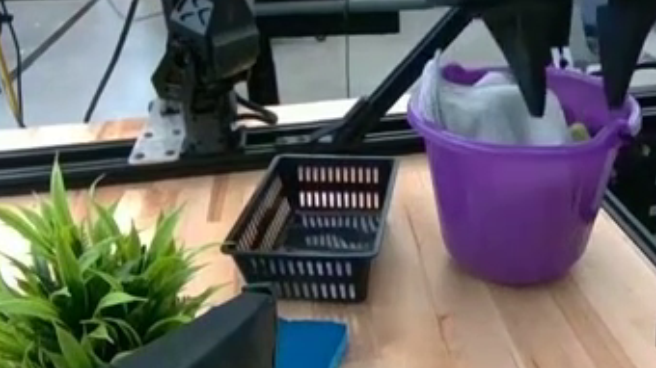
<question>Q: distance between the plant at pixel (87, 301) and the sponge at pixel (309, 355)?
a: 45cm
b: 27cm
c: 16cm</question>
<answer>c</answer>
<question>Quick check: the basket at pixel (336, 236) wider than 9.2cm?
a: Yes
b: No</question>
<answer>a</answer>
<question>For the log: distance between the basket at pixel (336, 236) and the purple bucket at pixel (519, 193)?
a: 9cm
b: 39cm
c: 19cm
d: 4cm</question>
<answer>c</answer>
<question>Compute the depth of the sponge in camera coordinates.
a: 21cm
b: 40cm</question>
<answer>b</answer>
